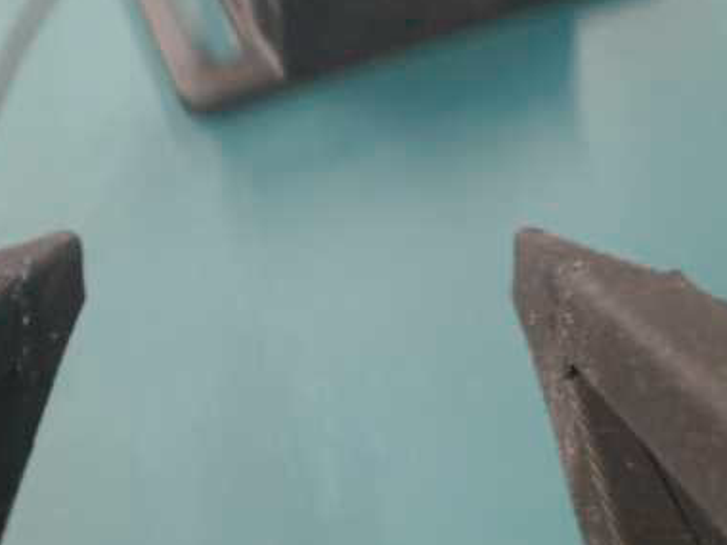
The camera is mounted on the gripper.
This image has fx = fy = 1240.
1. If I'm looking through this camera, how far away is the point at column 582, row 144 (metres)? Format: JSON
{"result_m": 0.372}
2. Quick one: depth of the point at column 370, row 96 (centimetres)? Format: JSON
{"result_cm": 38.5}
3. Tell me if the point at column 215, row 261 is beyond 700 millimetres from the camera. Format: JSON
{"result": false}
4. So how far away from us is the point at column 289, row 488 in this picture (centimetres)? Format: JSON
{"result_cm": 30.6}
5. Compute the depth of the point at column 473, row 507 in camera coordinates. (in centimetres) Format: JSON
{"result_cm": 30.2}
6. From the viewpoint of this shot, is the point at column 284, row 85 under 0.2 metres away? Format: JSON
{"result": false}
